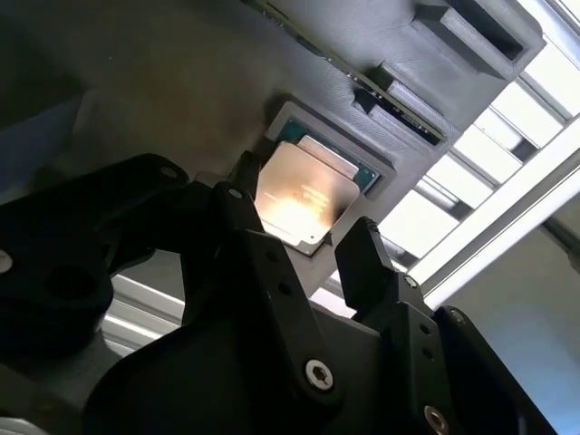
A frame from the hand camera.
Query: Work out how far the surface at (91, 27) is from the surface at (577, 185). A rough figure will do.
Result: Approx. 23 cm
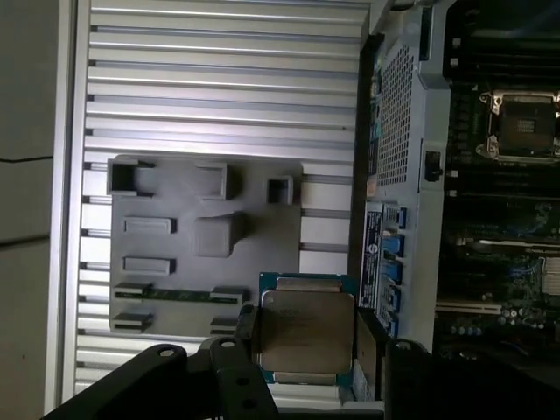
Query: Work out how far the surface at (221, 278) is from the surface at (119, 39). A rough figure will do.
Result: Approx. 30 cm
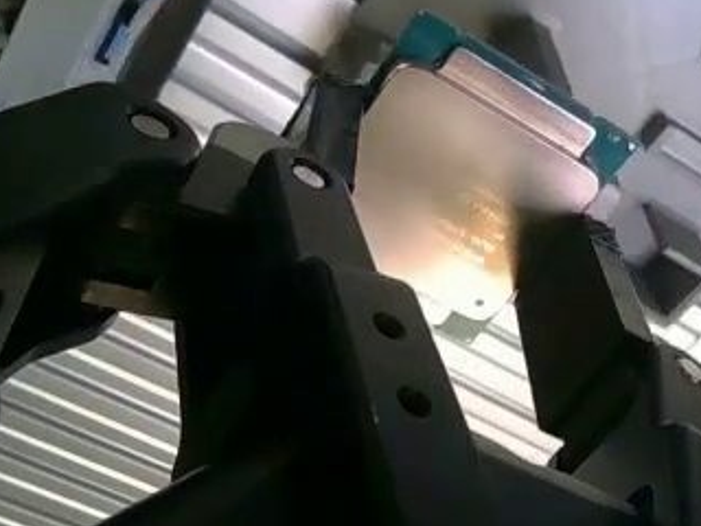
Query: Work out how far the surface at (371, 123) is from the surface at (399, 415). A rough figure will do.
Result: Approx. 7 cm
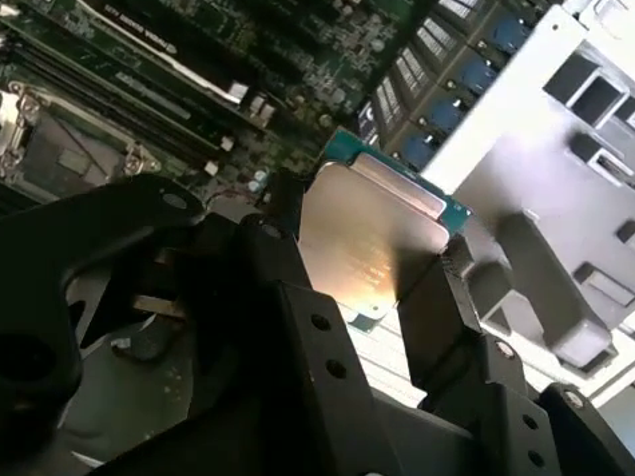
Query: Work out how far the surface at (167, 419) is from the surface at (55, 469). A rough figure will do.
Result: Approx. 32 cm
